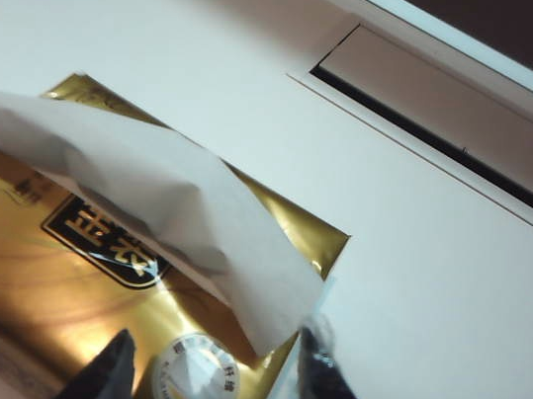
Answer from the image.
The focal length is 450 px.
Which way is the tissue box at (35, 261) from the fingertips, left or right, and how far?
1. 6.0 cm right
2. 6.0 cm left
2
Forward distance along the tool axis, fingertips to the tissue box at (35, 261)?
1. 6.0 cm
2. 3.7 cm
2
